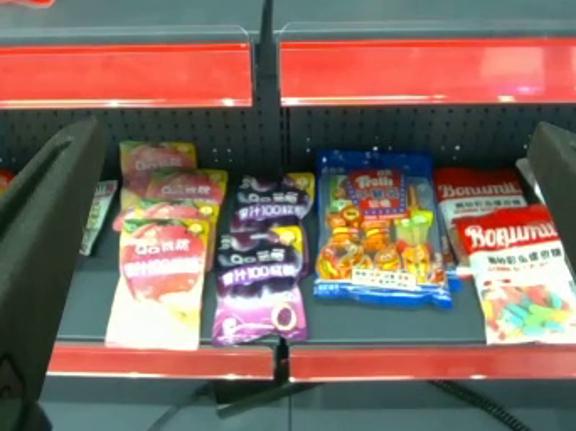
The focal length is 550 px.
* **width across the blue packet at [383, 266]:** 14.7 cm
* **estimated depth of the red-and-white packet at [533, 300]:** 63.7 cm
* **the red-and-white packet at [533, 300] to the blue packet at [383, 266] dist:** 17.3 cm
